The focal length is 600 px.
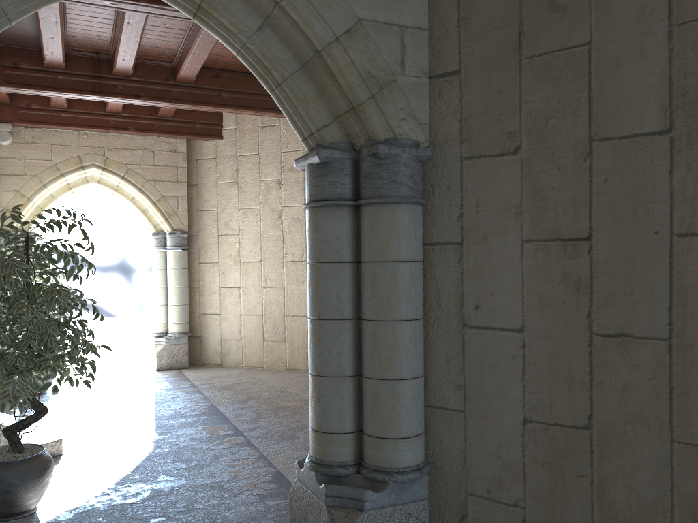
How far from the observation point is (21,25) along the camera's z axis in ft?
16.4

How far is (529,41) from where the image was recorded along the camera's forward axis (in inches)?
87.7

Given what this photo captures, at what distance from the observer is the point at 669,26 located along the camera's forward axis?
195 centimetres

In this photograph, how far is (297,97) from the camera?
2.35 metres

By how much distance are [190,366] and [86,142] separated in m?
3.05

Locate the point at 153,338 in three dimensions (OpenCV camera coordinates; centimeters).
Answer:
(-254, 63, 782)

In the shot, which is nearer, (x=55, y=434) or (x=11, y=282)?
(x=11, y=282)

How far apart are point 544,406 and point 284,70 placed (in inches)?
63.6

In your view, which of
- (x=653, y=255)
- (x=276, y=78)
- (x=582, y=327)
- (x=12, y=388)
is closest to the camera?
(x=653, y=255)

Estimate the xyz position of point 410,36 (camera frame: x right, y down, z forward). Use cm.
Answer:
(24, -100, 238)

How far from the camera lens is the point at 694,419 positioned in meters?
1.95

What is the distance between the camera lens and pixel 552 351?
222 centimetres

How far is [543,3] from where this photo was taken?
2.19 m

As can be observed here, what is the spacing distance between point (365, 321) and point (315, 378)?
318mm

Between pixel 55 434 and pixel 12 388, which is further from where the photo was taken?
pixel 55 434

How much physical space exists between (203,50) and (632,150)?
13.7 ft

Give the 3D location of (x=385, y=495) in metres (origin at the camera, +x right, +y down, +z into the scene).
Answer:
(0.14, 0.80, 2.35)

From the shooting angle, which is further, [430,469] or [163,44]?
[163,44]

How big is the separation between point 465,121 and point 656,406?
4.12 ft

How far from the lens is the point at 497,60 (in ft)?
7.56

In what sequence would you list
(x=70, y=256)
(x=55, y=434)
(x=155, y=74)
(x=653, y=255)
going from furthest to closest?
(x=155, y=74)
(x=55, y=434)
(x=70, y=256)
(x=653, y=255)

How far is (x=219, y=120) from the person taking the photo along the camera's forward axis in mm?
7708

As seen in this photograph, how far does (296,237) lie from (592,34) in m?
5.54
